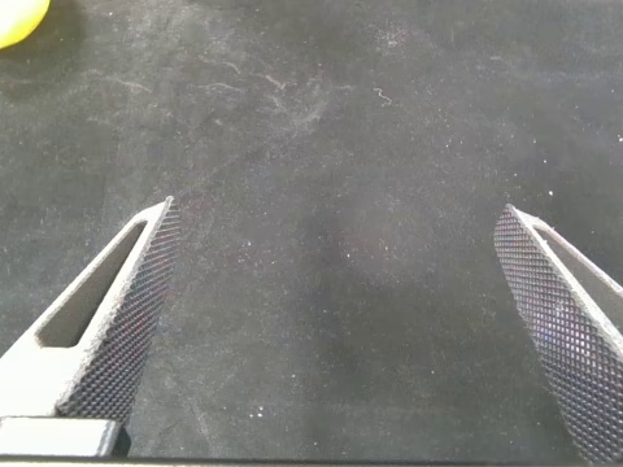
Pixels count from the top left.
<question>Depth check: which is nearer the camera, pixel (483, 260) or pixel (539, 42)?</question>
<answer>pixel (483, 260)</answer>
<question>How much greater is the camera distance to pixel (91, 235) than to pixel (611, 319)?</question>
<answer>12.3 centimeters</answer>
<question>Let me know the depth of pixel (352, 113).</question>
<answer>24.1 centimeters</answer>
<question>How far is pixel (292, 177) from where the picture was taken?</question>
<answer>22.6 centimeters</answer>
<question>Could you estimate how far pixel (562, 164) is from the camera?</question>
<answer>22.9 centimeters</answer>
